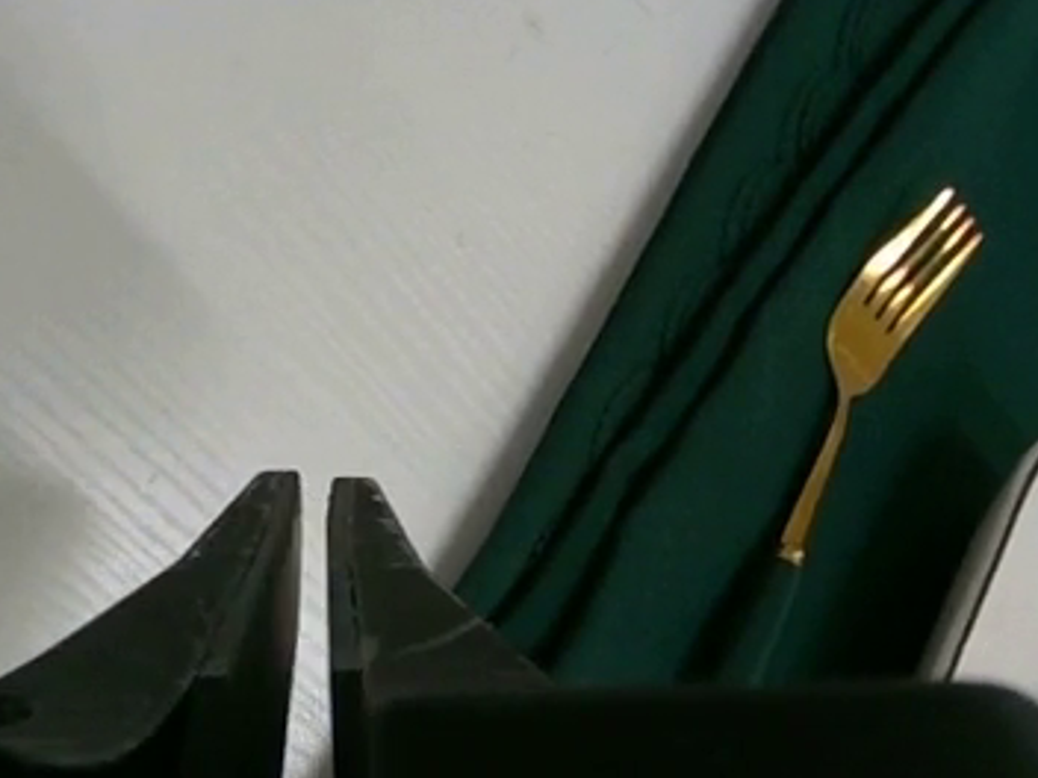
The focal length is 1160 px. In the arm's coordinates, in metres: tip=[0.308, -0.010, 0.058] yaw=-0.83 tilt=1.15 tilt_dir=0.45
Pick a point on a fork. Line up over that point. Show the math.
Fork: pixel (921, 257)
Where the gripper would land: (174, 520)
Error right in the image ≈ 0.200 m
Error up in the image ≈ 0.072 m
Image right, in the arm's axes = (cos(yaw), sin(yaw)) = (cos(-0.83), sin(-0.83)) = (0.675, -0.738)
Image up, in the arm's axes = (-sin(yaw), cos(yaw)) = (0.738, 0.675)
Move = error right × image right + error up × image up = 0.200 × (0.675, -0.738) + 0.072 × (0.738, 0.675) = (0.188, -0.099) m
Target = tip + move = (0.308, -0.010) + (0.188, -0.099) = (0.496, -0.109) m
Length of the move = √(0.188² + (-0.099)²) = 0.212 m
Lined up before the move (within 0.02 m)? 0.212 ≥ 0.02, so no
